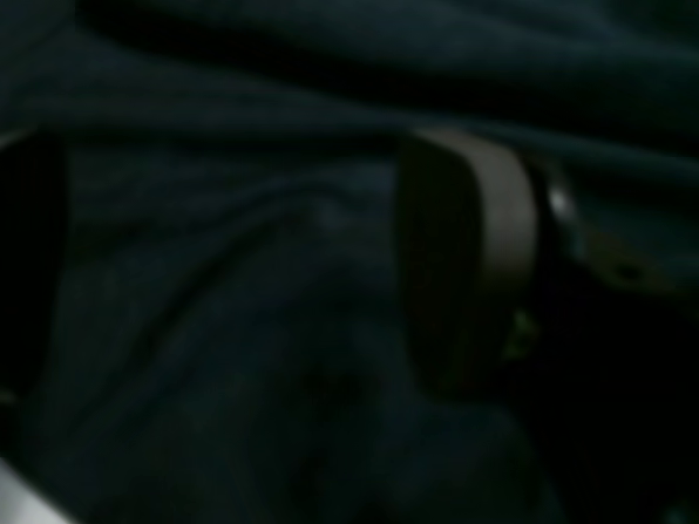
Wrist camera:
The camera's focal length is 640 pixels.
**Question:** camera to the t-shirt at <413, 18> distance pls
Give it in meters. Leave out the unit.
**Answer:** 0.163

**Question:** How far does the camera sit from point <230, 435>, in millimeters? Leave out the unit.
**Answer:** 151

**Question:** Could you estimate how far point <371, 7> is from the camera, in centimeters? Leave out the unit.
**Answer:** 16.4

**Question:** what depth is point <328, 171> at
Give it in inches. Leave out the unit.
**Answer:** 6.4

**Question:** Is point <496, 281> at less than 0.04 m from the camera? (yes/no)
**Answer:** No

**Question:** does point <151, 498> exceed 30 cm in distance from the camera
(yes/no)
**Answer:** No

